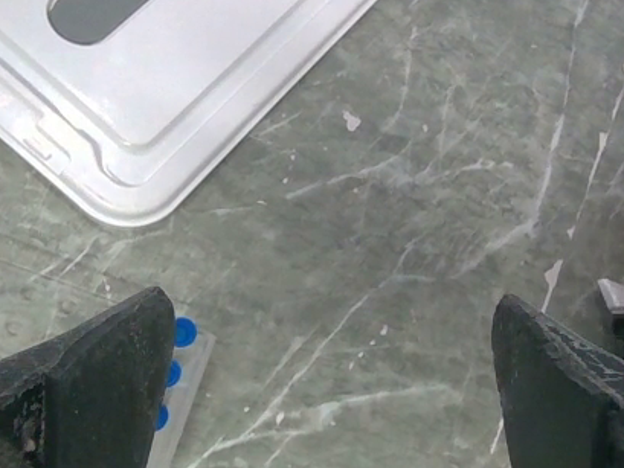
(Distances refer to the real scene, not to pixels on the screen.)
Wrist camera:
The direct distance between pixel (487, 163) and pixel (528, 325) works out to 0.353 m.
The distance between the lens and pixel (484, 86) is 0.466 m.
Between pixel (487, 163) and pixel (270, 415), the one closer to the camera is pixel (270, 415).
By my estimate, pixel (342, 139) is 0.424 m from the camera.
